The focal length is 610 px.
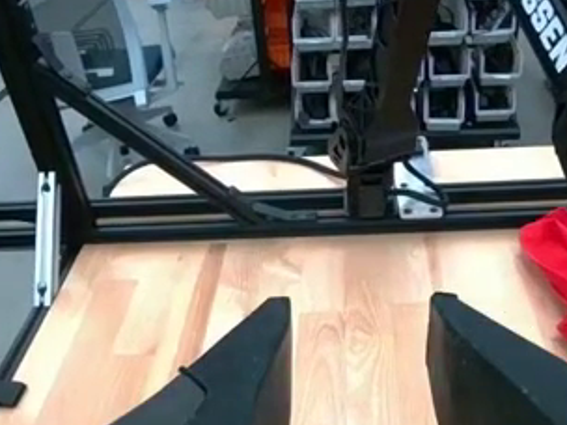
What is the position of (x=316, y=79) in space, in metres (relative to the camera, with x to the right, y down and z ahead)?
(0.133, -0.535, 2.432)

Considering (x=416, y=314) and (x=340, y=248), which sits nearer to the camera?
(x=416, y=314)

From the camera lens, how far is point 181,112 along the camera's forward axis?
9.667 feet

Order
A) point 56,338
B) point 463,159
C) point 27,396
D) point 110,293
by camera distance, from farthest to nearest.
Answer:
point 463,159, point 110,293, point 56,338, point 27,396

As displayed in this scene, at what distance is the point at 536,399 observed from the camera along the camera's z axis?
2.57 inches

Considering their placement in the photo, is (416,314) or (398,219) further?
(398,219)

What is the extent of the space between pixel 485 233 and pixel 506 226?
2.6cm

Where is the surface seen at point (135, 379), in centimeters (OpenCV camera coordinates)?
(-14.0, 15.8, 57.4)

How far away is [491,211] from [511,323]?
16.6cm

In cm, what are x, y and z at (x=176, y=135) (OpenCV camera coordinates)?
(-48.4, -35.1, 276.1)

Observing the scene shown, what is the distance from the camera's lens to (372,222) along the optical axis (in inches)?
28.09

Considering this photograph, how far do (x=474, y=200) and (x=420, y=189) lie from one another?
68 mm

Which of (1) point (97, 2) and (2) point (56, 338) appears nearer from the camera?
(2) point (56, 338)

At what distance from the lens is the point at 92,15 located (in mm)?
2352

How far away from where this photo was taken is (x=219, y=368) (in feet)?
0.25

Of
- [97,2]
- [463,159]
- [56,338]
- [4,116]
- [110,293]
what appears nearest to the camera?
[56,338]

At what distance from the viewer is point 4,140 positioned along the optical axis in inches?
120.84

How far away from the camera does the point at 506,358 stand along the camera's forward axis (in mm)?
77

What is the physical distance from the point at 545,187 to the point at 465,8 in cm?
167.5

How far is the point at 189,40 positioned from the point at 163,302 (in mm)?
3409

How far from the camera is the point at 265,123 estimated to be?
2762 millimetres

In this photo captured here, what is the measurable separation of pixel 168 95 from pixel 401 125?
105.31 inches

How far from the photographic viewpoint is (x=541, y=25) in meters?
0.32
